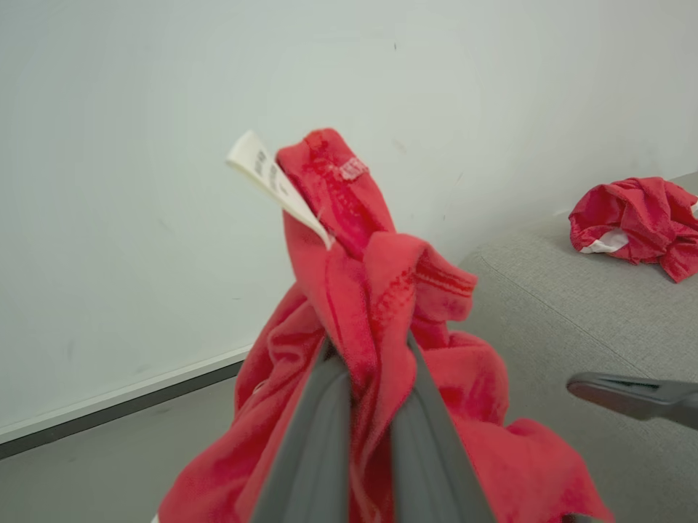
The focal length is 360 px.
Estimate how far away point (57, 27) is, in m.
0.391
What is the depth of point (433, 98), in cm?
66.4
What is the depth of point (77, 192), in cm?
48.4
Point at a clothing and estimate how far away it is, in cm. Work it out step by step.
Position in the image: (636, 224)
Opposite edges: (640, 262), (665, 180)
Size in the image = √((665 − 640)² + (262 − 180)²) = 86 px
Actual size ≈ 10.9 cm
Depth = focal length × actual size / size in the image = 360 × 10.9 / 86 = 45.6 cm
